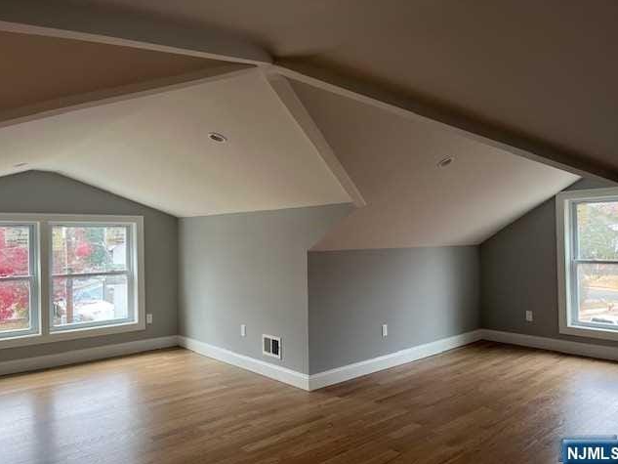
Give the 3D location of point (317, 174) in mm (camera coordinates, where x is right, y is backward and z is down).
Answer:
(69, -3731, -458)

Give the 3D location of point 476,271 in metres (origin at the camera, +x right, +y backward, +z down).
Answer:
(2.34, -6.54, 0.54)

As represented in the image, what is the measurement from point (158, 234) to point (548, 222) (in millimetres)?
5082

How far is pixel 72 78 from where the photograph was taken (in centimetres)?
187

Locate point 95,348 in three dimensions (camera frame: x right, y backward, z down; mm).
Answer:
(-2632, -5778, 1430)

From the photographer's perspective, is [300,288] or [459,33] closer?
[459,33]

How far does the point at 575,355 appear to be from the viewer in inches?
219

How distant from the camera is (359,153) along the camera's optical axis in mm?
3354

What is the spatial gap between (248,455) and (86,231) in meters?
4.04

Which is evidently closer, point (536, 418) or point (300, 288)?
point (536, 418)

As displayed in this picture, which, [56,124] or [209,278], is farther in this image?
[209,278]

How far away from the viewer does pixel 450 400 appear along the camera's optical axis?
408 centimetres

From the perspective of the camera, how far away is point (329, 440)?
3332mm

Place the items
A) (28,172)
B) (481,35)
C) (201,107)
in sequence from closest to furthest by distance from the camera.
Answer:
1. (481,35)
2. (201,107)
3. (28,172)

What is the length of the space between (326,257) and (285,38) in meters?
2.85

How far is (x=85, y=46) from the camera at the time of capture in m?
1.66

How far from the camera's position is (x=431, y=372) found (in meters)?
4.95

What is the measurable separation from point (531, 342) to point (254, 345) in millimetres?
3574

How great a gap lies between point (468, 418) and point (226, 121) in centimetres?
292

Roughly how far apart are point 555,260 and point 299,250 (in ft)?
11.1

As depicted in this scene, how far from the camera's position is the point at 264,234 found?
5.01 m

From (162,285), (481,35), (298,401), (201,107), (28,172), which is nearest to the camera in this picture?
(481,35)

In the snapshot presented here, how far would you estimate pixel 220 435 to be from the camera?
136 inches
